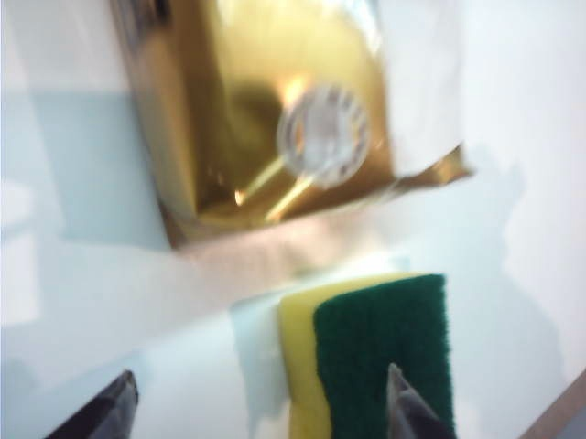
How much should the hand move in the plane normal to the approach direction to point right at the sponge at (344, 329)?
Go 25mm to the right and 29mm down.
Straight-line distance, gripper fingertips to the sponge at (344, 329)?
Around 61mm to the sponge at (344, 329).
